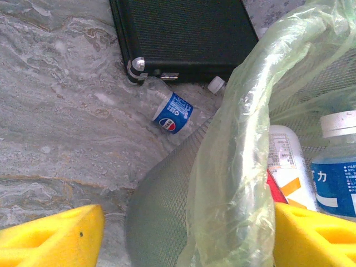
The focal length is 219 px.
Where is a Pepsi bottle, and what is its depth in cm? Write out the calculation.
Position in the image: (172, 110)
Endpoints: (157, 124), (179, 96)
Size in pixels = √((179 - 157)² + (124 - 96)²) = 36 px
Real size ≈ 5.4 cm
Depth = focal length · real size / size in pixels = 219 · 5.4 / 36 = 32.9 cm
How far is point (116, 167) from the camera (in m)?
0.324
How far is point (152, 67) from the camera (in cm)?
33.8
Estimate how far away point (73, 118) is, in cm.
32.1
